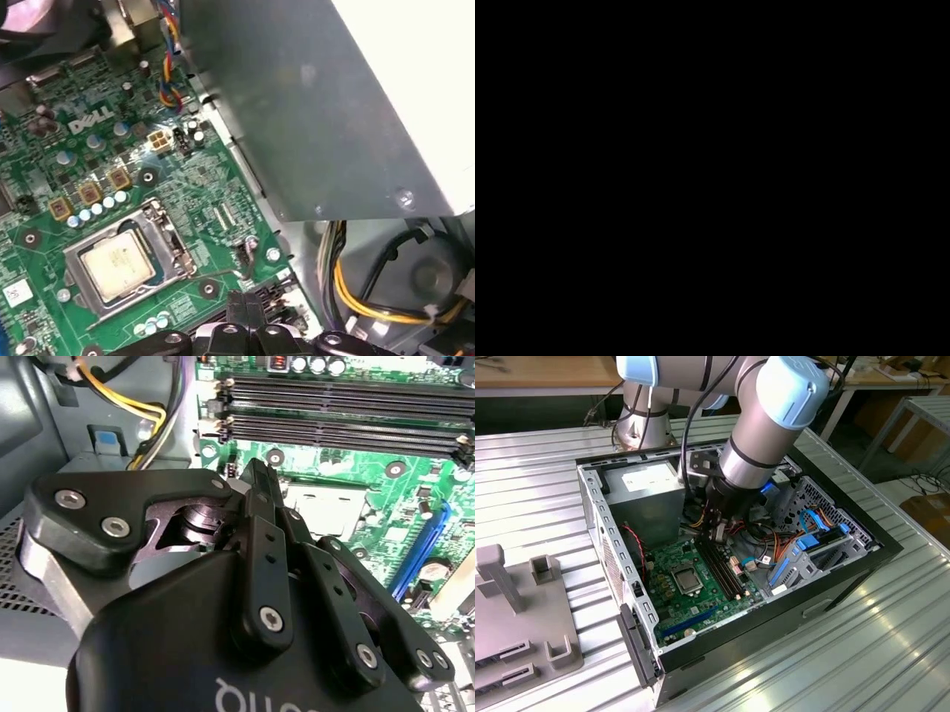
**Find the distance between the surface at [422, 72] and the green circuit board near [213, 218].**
0.150 m

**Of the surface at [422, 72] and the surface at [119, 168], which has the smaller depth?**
The surface at [422, 72]

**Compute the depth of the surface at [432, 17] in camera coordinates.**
0.077 m

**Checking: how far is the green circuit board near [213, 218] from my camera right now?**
0.208 m

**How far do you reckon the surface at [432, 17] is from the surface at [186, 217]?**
0.159 m

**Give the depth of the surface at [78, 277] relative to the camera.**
0.190 m

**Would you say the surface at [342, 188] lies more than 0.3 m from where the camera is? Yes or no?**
No

